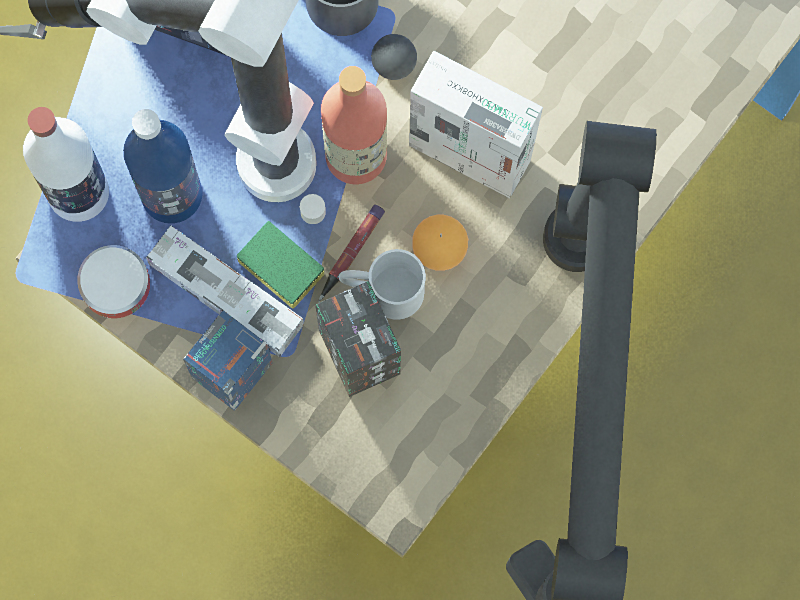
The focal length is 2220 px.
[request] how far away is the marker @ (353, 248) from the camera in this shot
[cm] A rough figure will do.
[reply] roughly 270 cm
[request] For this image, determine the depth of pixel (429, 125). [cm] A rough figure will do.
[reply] roughly 262 cm
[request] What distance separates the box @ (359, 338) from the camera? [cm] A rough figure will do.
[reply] roughly 254 cm
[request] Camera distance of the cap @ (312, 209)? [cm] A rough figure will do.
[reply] roughly 270 cm
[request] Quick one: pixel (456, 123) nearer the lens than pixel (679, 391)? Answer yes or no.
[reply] yes
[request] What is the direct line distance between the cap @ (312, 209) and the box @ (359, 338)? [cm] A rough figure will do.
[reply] roughly 23 cm
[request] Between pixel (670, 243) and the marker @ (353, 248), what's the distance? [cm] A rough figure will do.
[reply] roughly 108 cm
